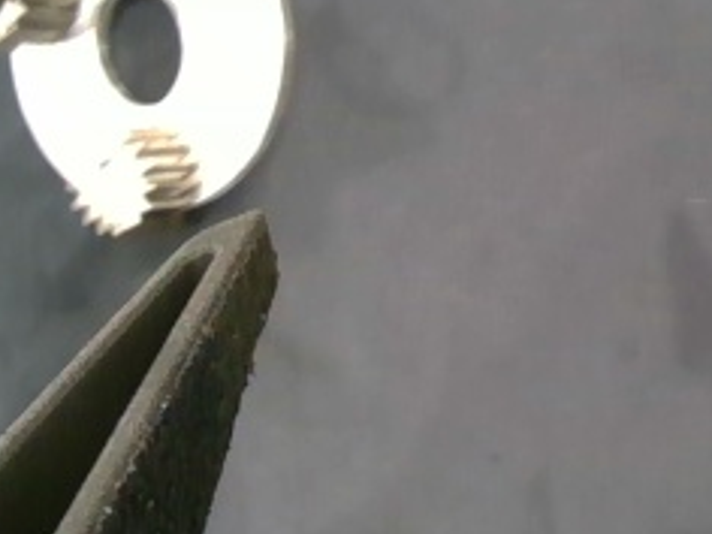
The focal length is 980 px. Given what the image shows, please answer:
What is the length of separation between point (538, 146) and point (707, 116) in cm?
6.2

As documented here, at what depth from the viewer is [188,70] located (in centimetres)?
41.9

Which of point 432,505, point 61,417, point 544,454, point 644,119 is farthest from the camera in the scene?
point 432,505

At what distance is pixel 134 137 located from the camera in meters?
0.413

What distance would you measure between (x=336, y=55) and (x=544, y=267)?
11.6cm

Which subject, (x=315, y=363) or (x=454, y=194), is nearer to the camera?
(x=454, y=194)

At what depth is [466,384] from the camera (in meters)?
0.375

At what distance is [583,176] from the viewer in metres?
0.339

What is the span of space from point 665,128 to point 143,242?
238 mm

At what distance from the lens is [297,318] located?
41.4 centimetres

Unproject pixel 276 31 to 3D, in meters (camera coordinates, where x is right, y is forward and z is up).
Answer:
(-0.029, 0.392, 0.090)

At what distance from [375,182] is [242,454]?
0.447 feet

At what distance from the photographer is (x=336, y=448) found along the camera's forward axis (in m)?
0.411

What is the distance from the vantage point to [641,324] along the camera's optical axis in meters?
0.334

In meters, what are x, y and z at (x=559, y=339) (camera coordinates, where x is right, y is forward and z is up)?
(0.074, 0.351, -0.026)

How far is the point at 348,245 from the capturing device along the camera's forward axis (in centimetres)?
39.6

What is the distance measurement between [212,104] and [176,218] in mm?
53

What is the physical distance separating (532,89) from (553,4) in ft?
0.099

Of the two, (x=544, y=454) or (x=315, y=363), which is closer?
(x=544, y=454)

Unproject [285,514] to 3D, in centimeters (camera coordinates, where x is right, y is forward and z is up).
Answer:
(-2.8, 43.0, -10.6)

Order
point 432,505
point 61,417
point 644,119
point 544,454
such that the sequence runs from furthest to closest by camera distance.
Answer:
point 432,505, point 544,454, point 644,119, point 61,417

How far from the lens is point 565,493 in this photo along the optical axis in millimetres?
357

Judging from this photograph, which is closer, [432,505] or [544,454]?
[544,454]
